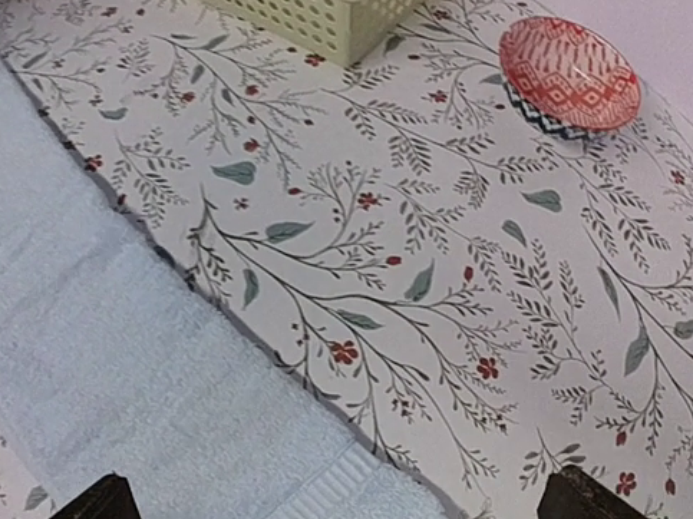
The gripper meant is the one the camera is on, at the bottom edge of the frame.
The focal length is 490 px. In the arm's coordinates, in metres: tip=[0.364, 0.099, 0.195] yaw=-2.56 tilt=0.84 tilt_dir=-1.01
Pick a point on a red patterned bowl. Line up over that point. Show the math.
Red patterned bowl: pixel (571, 85)
Where the gripper would land: (335, 470)
Error right in the image ≈ 0.206 m
Error up in the image ≈ 0.280 m
Image right, in the arm's axes = (cos(yaw), sin(yaw)) = (cos(-2.56), sin(-2.56)) = (-0.836, -0.549)
Image up, in the arm's axes = (-sin(yaw), cos(yaw)) = (0.549, -0.836)
Move = error right × image right + error up × image up = 0.206 × (-0.836, -0.549) + 0.280 × (0.549, -0.836) = (-0.018, -0.347) m
Goal = tip + move = (0.364, 0.099) + (-0.018, -0.347) = (0.346, -0.248) m
Length of the move = √((-0.018)² + (-0.347)²) = 0.347 m
Lined up to begin with (within 0.02 m)? 0.347 ≥ 0.02, so no
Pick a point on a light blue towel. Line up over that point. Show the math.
Light blue towel: pixel (109, 369)
Where the gripper would land: (335, 470)
Error right in the image ≈ -0.145 m
Error up in the image ≈ 0.060 m
Image right, in the arm's axes = (cos(yaw), sin(yaw)) = (cos(-2.56), sin(-2.56)) = (-0.836, -0.549)
Image up, in the arm's axes = (-sin(yaw), cos(yaw)) = (0.549, -0.836)
Move = error right × image right + error up × image up = -0.145 × (-0.836, -0.549) + 0.060 × (0.549, -0.836) = (0.154, 0.029) m
Goal = tip + move = (0.364, 0.099) + (0.154, 0.029) = (0.518, 0.128) m
Length of the move = √(0.154² + 0.029²) = 0.157 m
Lined up to begin with (within 0.02 m)? 0.157 ≥ 0.02, so no
